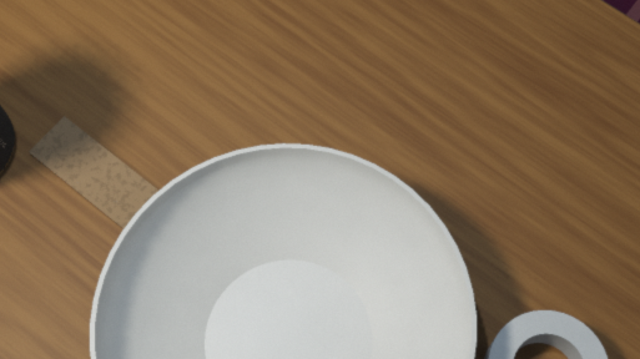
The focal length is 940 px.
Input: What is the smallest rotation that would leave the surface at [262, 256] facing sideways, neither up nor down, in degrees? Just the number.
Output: 64
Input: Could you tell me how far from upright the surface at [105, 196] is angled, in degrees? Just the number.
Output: 90
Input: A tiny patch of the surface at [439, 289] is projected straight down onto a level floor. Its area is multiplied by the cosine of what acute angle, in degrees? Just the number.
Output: 47
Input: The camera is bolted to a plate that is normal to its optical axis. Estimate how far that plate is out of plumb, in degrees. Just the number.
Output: 68
